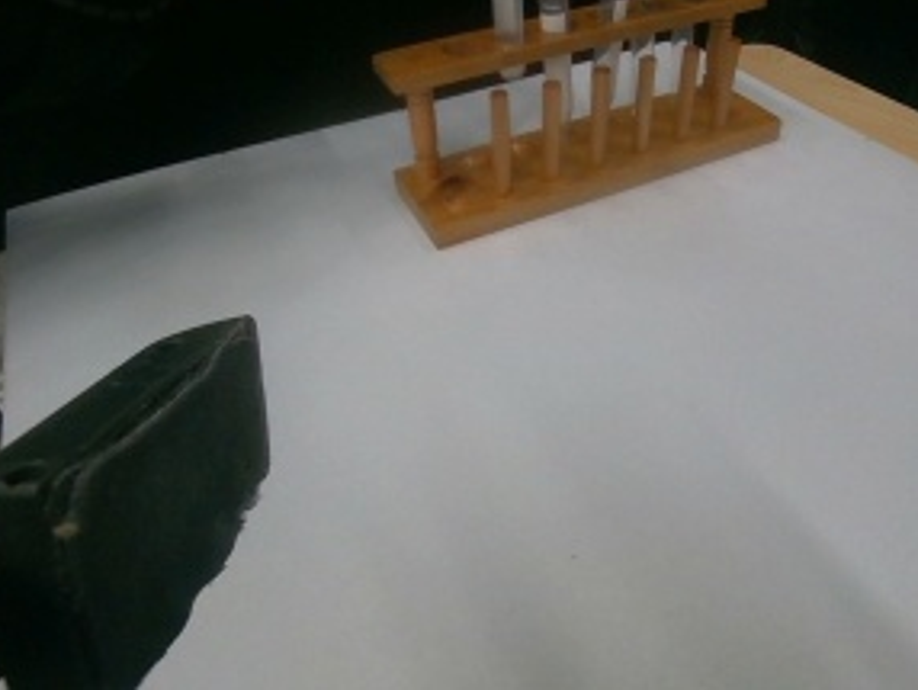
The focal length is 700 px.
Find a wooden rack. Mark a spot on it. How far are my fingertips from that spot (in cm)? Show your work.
Where the fingertips would meet: at (586, 358), depth ≈ 11.2 cm
Wooden rack: at (483, 187), depth ≈ 39.4 cm
Forward = object depth - fingertip depth = 39.4 - 11.2 = 28.2 cm
Right of the fingertips ≈ -3.6 cm
Down from the fingertips ≈ -7.5 cm
Distance = sqrt(forward^2 + right^2 + down^2) = sqrt(28.2^2 + (-3.6)^2 + (-7.5)^2) = 29.4 cm
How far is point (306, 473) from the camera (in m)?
0.270
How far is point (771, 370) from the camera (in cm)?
30.3
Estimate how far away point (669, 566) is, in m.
0.238
